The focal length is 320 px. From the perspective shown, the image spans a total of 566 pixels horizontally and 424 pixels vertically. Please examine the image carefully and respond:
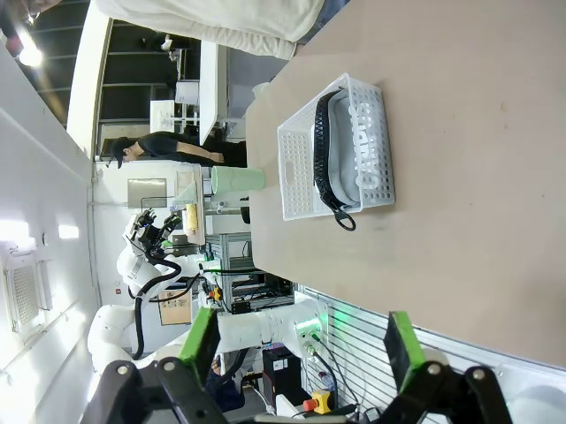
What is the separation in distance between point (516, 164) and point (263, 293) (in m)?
2.02

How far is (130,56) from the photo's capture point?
387.5cm

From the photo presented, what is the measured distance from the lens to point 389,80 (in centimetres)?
44.8

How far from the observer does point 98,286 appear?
4.18m

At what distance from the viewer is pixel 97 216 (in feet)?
13.45

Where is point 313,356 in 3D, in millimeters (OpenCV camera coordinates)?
(102, 387, 871)

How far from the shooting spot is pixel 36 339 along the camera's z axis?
2223 mm

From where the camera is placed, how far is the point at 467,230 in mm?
347

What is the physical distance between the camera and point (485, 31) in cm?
26.7

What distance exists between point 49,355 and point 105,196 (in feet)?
7.84

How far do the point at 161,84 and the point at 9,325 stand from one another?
11.829ft

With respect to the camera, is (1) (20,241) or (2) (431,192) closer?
(2) (431,192)

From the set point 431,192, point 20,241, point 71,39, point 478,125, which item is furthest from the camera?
point 71,39

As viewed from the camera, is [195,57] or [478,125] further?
[195,57]

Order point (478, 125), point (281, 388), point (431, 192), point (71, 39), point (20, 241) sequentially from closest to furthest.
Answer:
point (478, 125) < point (431, 192) < point (281, 388) < point (20, 241) < point (71, 39)

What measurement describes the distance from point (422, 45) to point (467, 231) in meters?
0.26

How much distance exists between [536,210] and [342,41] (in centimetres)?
46.4

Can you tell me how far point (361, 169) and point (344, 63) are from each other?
0.845ft

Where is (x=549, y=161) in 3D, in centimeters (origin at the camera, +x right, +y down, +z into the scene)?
(26.4, -5.9, 23.0)

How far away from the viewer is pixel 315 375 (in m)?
0.91

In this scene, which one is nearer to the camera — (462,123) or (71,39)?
(462,123)

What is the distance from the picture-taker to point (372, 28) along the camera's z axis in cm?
45.3

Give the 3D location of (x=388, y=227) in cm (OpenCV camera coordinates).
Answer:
(17.6, 0.9, 49.3)
